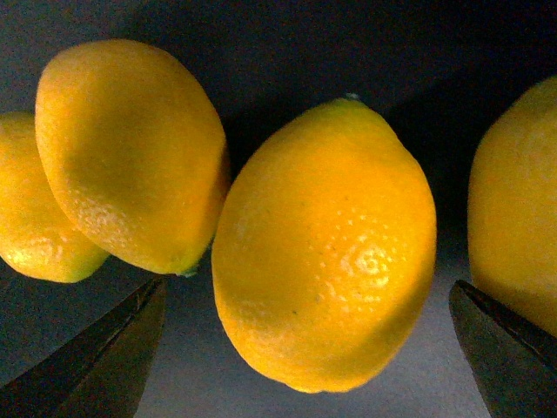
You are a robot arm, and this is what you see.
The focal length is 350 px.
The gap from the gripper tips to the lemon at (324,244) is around 2.6 cm.
